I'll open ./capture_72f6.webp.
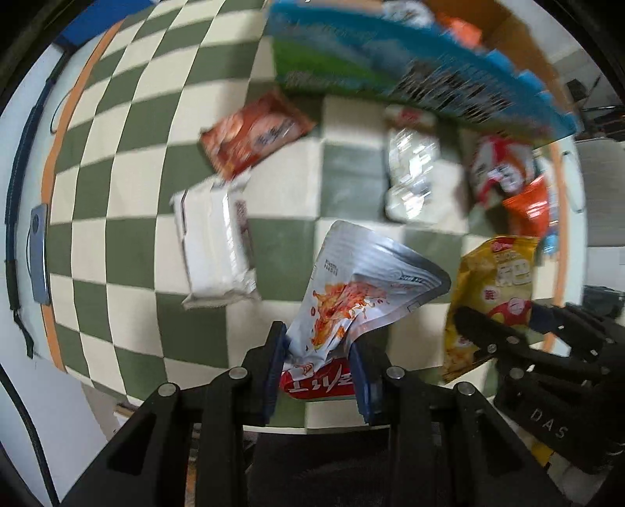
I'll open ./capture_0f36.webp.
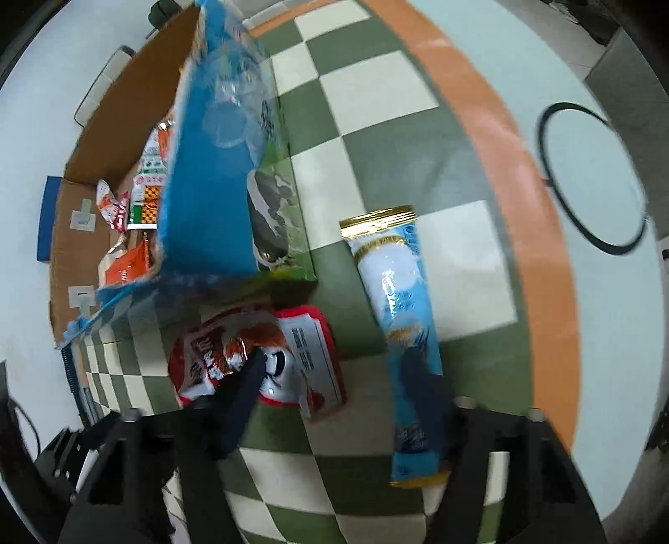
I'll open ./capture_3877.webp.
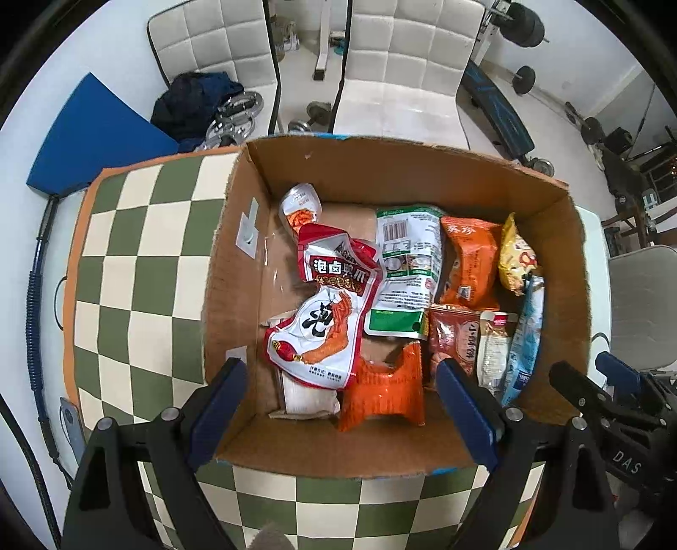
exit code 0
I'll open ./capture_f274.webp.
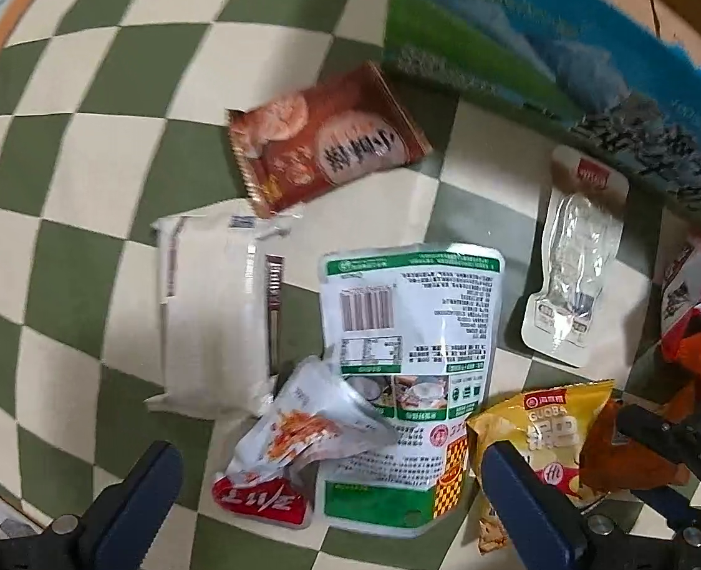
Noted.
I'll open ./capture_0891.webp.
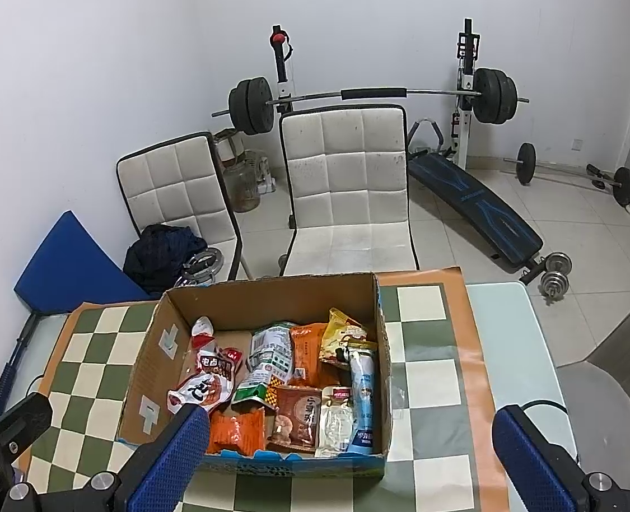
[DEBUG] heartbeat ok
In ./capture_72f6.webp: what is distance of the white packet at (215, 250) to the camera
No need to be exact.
About 20 cm
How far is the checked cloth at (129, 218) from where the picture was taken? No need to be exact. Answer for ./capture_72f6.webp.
About 19 cm
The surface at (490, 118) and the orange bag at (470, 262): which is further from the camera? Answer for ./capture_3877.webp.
The surface at (490, 118)
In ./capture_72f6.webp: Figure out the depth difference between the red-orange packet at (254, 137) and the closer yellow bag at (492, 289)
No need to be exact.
About 5 cm
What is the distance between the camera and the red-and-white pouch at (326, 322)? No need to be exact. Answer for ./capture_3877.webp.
About 22 cm
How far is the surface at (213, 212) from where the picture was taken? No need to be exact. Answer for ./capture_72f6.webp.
About 19 cm
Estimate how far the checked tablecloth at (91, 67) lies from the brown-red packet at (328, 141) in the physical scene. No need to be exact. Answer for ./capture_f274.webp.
About 18 cm
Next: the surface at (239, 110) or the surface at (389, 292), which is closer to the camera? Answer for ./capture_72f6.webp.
The surface at (389, 292)
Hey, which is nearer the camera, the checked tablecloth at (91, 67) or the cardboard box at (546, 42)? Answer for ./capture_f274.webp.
The cardboard box
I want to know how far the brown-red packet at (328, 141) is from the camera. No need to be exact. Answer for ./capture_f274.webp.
About 18 cm
